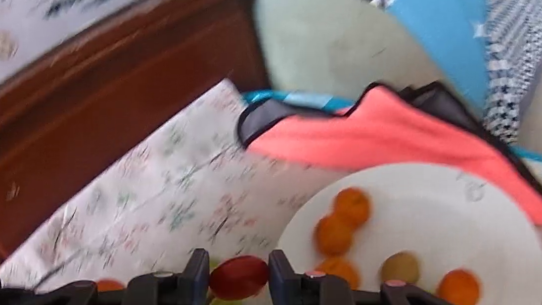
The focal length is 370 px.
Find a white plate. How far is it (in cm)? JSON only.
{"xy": [440, 213], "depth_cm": 26.8}
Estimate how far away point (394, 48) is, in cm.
36.3
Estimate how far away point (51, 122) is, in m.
0.359
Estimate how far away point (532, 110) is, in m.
0.782
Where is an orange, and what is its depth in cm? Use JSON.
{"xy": [352, 204], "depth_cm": 27.4}
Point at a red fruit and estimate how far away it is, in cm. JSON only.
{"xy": [240, 277], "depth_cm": 13.5}
